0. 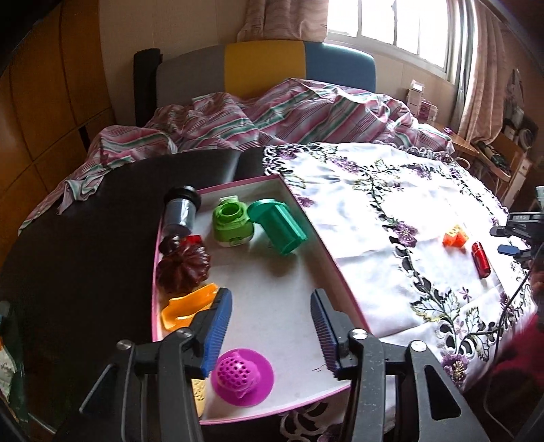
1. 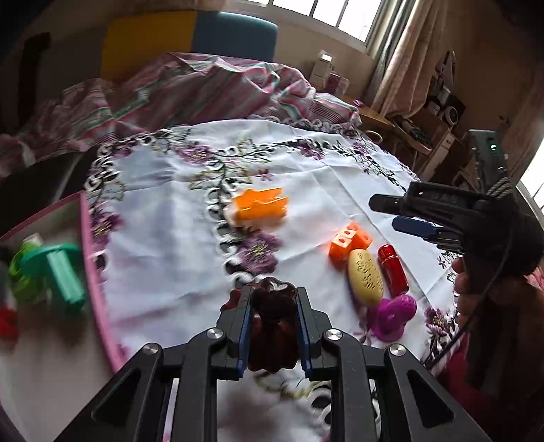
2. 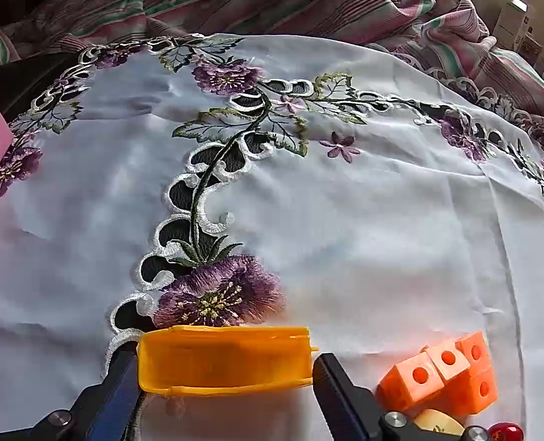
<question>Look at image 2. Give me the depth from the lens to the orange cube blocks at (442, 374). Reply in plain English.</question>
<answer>It's 0.110 m away.</answer>
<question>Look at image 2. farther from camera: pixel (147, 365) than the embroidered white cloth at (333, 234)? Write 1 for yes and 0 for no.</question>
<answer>0</answer>
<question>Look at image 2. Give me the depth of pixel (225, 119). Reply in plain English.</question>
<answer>The depth is 0.219 m.</answer>
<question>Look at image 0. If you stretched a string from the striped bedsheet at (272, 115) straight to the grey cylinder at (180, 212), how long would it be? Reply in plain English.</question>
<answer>approx 0.565 m</answer>
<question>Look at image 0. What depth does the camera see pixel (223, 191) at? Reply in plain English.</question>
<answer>That's 0.311 m.</answer>
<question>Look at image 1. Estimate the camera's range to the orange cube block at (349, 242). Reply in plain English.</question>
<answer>Looks like 0.244 m.</answer>
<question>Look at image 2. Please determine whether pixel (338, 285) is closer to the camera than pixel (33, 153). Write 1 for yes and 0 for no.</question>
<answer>1</answer>
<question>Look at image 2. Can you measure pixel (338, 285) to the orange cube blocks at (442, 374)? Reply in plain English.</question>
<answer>I get 0.069 m.</answer>
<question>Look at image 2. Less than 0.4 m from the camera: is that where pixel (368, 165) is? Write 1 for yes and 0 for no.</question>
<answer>1</answer>
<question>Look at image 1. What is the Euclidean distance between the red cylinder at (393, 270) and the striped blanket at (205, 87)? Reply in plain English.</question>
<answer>Best guess: 0.584 m.</answer>
